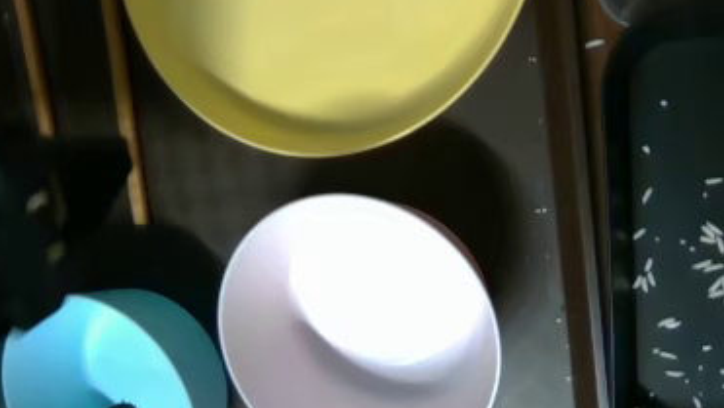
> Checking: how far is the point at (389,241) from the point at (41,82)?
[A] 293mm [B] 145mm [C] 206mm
C
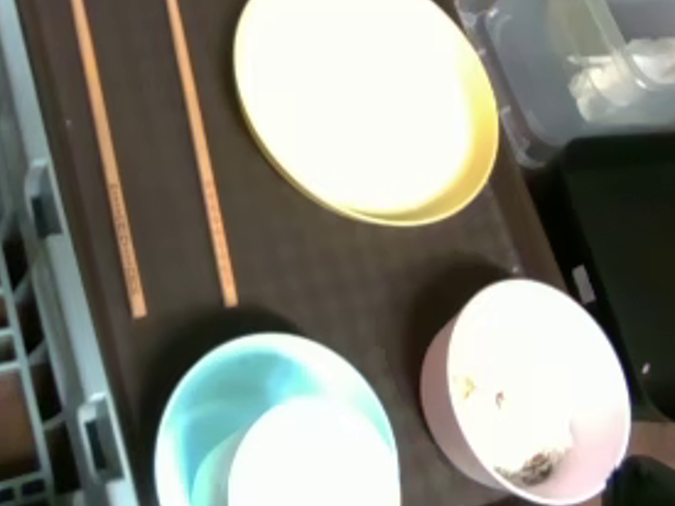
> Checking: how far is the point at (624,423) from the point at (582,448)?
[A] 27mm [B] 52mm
A
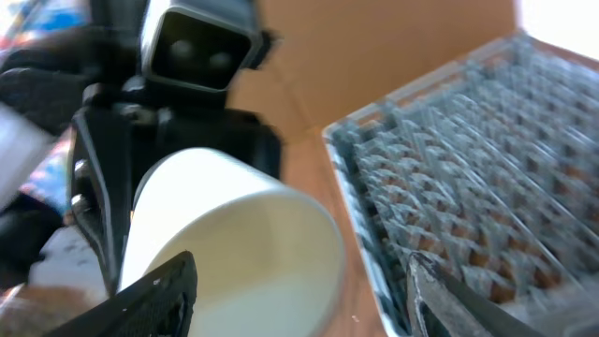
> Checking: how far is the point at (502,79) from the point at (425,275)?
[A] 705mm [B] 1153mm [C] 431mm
A
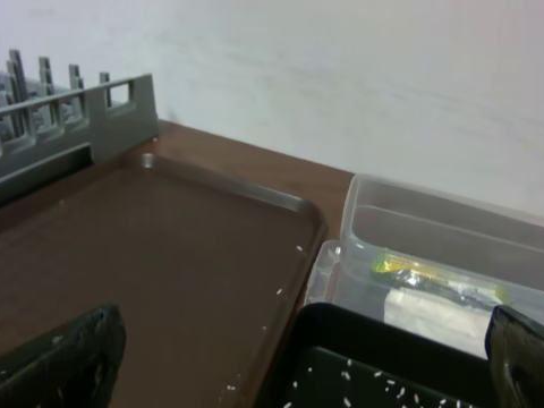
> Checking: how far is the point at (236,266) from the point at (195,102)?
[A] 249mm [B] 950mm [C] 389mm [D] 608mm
C
